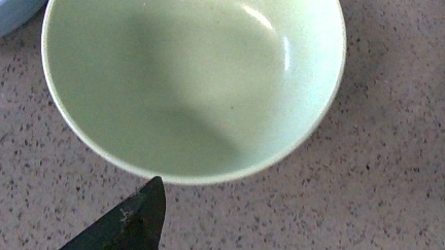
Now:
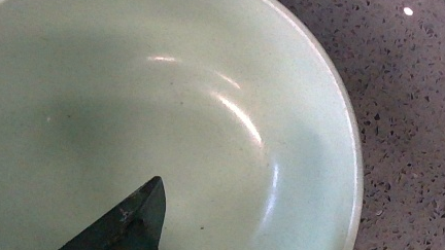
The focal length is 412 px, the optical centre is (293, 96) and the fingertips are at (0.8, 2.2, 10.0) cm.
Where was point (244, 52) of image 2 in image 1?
out of view
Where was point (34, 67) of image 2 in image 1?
out of view
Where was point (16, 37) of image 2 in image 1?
out of view
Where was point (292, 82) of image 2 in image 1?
[303, 1]
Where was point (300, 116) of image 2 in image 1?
[306, 24]
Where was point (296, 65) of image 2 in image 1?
out of view
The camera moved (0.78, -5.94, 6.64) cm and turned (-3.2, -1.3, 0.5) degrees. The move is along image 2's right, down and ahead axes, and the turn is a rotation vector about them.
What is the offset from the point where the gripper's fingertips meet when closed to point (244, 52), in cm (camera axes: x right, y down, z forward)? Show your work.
Same point in image 1: out of view, so can't triangulate
Depth by eye ≈ 15.1 cm
Right of the camera = (x − centre x) × depth / focal length = (244 − 293) × 15.1 / 412 = -1.8 cm
Down from the camera = (y − centre y) × depth / focal length = (52 − 96) × 15.1 / 412 = -1.6 cm
Offset = (right, down, depth) − fingertips = (-1.8, -1.6, 15.1) − (0.8, 2.2, 10.0) = (-2.6, -3.8, 5.1) cm
If I closed now, would that point be between the fingertips? no
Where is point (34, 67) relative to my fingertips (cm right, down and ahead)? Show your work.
Same point in image 1: out of view, so can't triangulate
Depth by eye ≈ 13.6 cm
Right of the camera = (x − centre x) × depth / focal length = (34 − 293) × 13.6 / 412 = -8.5 cm
Down from the camera = (y − centre y) × depth / focal length = (67 − 96) × 13.6 / 412 = -1.0 cm
Offset = (right, down, depth) − fingertips = (-8.5, -1.0, 13.6) − (0.8, 2.2, 10.0) = (-9.3, -3.2, 3.6) cm
If I closed now, would that point be between the fingertips? no
